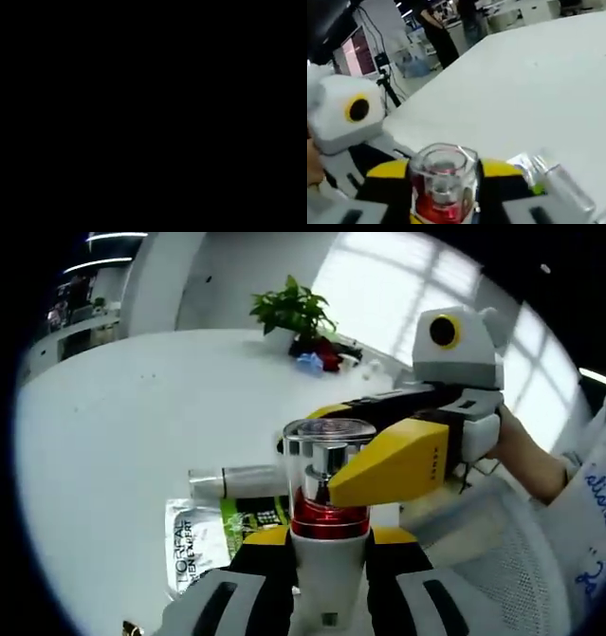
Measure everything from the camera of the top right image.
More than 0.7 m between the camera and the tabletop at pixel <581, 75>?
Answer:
no
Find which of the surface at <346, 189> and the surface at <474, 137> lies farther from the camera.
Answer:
the surface at <474, 137>
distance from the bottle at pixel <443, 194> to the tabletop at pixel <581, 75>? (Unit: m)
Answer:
around 0.412 m
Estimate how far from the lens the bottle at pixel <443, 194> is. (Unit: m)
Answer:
around 0.098 m
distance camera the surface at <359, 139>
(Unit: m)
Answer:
around 0.150 m
